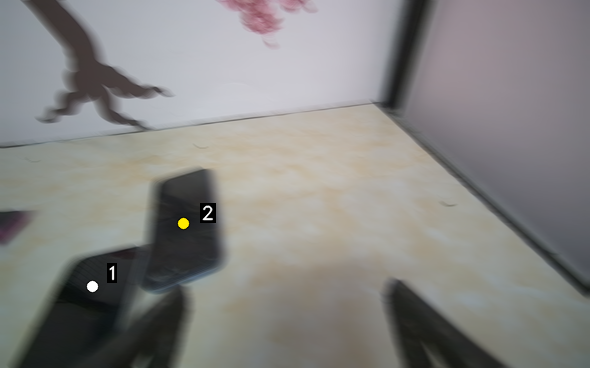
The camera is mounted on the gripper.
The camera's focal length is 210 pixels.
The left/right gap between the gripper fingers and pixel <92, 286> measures 17.3 centimeters left.
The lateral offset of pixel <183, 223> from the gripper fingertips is 11.2 centimeters left.
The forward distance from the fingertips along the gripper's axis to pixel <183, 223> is 12.4 centimeters.
